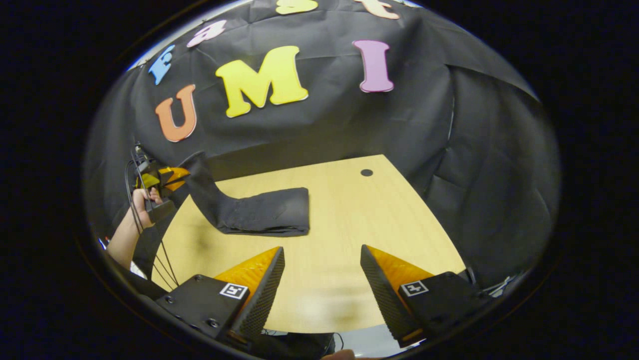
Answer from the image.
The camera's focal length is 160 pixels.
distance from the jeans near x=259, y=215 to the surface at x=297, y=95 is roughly 52.9 centimeters
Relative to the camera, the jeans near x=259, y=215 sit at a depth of 48.4 centimeters.
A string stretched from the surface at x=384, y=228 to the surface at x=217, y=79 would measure 93.2 centimeters.
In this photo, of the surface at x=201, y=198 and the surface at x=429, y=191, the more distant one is the surface at x=429, y=191.
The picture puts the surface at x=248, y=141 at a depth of 66.2 centimeters.
